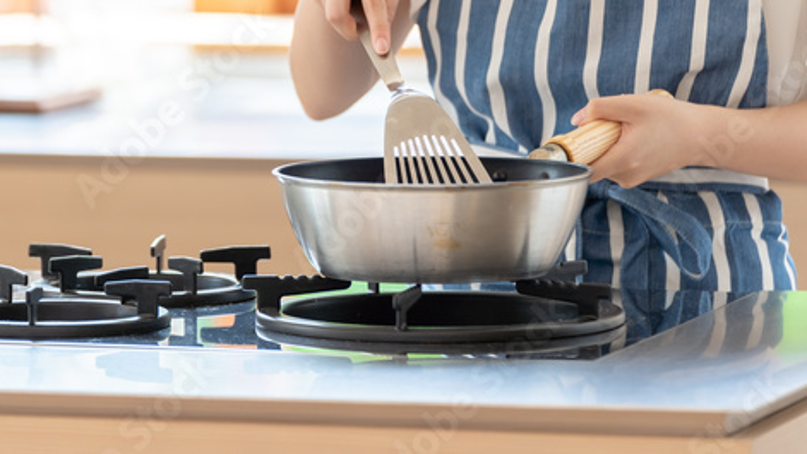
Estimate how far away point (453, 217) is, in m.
2.923
